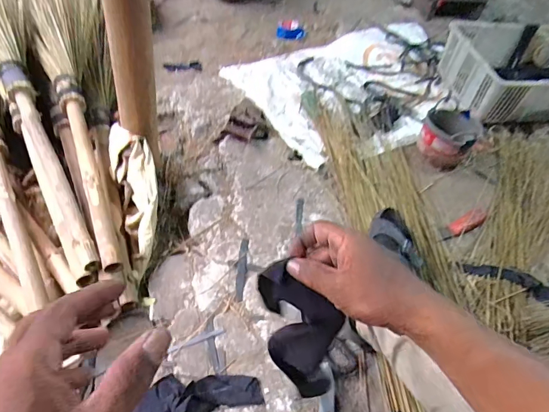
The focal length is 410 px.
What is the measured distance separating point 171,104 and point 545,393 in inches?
41.38

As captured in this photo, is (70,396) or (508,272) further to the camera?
(508,272)

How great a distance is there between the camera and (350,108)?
1.171 m

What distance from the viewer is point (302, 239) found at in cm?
41.1

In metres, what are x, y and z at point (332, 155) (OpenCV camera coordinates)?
(0.145, -0.127, 1.037)

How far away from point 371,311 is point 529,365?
0.118m

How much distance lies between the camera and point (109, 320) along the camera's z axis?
0.789 m

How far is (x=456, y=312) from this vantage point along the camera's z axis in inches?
12.76

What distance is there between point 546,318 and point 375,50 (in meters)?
0.936

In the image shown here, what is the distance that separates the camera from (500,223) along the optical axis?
38.37 inches

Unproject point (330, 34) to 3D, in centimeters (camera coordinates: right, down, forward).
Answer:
(19.8, -60.0, 144.8)

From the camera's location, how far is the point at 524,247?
94.7 centimetres

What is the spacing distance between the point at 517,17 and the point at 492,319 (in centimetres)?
128.7

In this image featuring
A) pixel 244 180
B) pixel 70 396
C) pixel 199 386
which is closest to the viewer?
pixel 70 396

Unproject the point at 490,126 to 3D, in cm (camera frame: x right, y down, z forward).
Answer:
(61.8, -22.8, 117.9)

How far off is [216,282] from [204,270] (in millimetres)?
40

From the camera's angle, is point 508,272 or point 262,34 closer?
point 508,272

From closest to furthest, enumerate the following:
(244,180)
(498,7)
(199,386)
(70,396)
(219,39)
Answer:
(70,396) < (199,386) < (244,180) < (219,39) < (498,7)

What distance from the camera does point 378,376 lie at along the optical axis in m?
0.733

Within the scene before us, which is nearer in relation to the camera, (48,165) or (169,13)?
(48,165)

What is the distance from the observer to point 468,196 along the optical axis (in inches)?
41.03

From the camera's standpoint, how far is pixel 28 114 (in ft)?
2.967

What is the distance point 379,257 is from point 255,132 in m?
0.756
